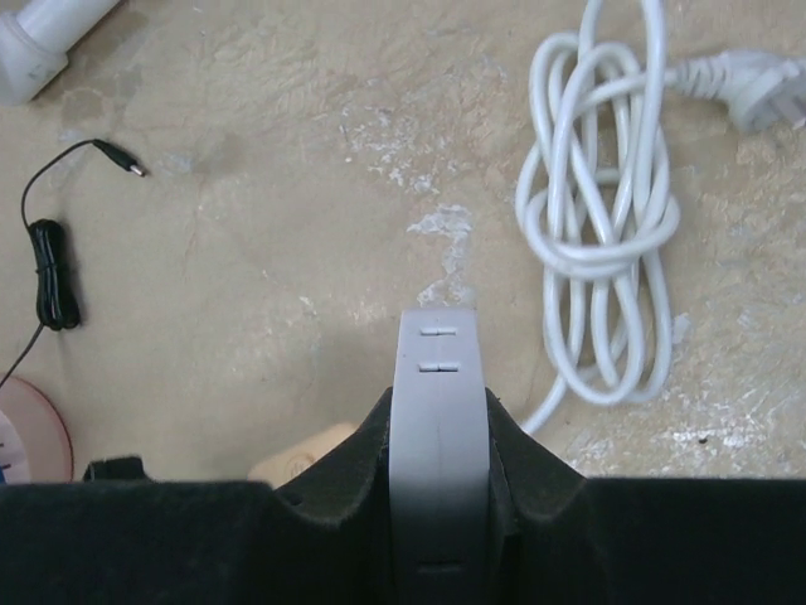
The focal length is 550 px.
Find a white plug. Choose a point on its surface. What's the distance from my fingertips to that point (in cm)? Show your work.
Where the fingertips would meet: pixel (440, 407), depth ≈ 14.8 cm
White plug: pixel (765, 82), depth ≈ 23.2 cm
Forward = object depth − fingertip depth = 23.2 − 14.8 = 8.4 cm
Right of the fingertips ≈ 13.8 cm
Down from the fingertips ≈ -12.4 cm
Total distance = √(forward² + right² + down²) = √(8.4² + 13.8² + (-12.4)²) = 20.4 cm
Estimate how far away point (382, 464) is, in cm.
9.5
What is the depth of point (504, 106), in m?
0.269
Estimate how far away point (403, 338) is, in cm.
12.2
